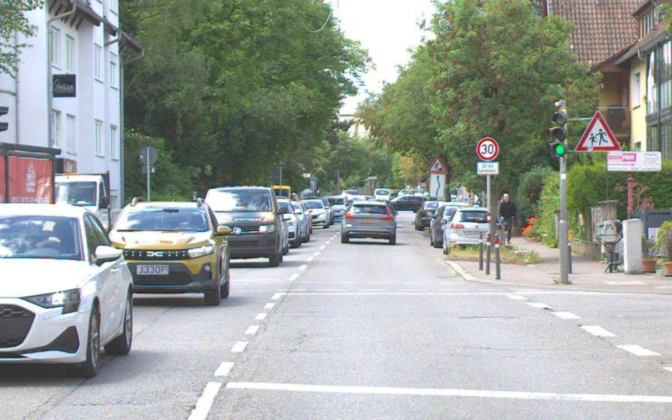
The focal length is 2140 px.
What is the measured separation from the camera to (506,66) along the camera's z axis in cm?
5543

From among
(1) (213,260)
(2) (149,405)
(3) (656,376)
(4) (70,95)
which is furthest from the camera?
(4) (70,95)

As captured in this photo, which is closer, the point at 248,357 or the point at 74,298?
the point at 74,298

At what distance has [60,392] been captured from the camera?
16547mm

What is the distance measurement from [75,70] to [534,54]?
1925 cm

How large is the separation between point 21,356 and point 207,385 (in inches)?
60.3

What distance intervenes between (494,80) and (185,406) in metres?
40.4

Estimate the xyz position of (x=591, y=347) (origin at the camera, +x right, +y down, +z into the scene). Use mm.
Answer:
(2721, 1456, 22768)

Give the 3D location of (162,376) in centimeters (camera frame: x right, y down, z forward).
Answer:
(-145, 139, 1797)

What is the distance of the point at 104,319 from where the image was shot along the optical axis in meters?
17.6

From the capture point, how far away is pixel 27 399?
1621 cm

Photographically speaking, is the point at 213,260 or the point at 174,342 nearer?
the point at 174,342

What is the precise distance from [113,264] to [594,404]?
14.8ft

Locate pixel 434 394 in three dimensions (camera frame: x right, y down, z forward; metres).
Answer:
(0.78, 1.45, 16.98)

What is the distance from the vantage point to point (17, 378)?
1765 centimetres

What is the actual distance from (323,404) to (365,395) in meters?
0.72

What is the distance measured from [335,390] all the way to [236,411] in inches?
76.2

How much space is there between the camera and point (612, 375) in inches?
758

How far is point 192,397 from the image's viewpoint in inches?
634

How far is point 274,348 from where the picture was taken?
21.6m

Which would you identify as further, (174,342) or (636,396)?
(174,342)

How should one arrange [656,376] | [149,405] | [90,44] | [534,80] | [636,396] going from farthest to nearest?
[90,44]
[534,80]
[656,376]
[636,396]
[149,405]

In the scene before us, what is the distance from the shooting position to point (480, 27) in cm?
5559
